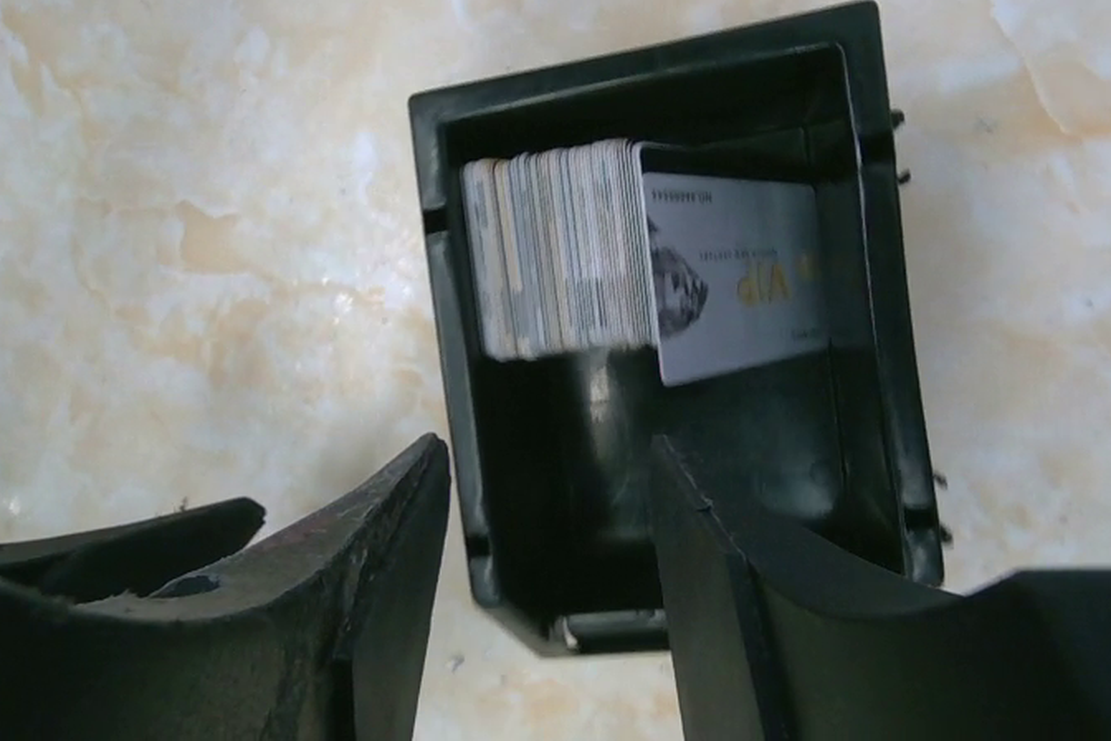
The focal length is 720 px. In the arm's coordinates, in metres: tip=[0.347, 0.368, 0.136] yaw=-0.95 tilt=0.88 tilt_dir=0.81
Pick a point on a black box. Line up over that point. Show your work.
Black box: pixel (645, 70)
Spot straight below the gripper: (625, 401)
Offset right in the image: about 0.016 m
Offset up in the image: about 0.089 m
Image right, in the arm's axes = (cos(yaw), sin(yaw)) = (cos(-0.95), sin(-0.95)) = (0.582, -0.813)
Image up, in the arm's axes = (-sin(yaw), cos(yaw)) = (0.813, 0.582)
Move = offset right * image right + offset up * image up = 0.016 * (0.582, -0.813) + 0.089 * (0.813, 0.582) = (0.082, 0.039) m
Target = tip + move = (0.347, 0.368) + (0.082, 0.039) = (0.429, 0.407) m
Distance to move = sqrt(0.082^2 + 0.039^2) = 0.091 m
Lined up already (within 0.02 m)? 0.091 >= 0.02, so no
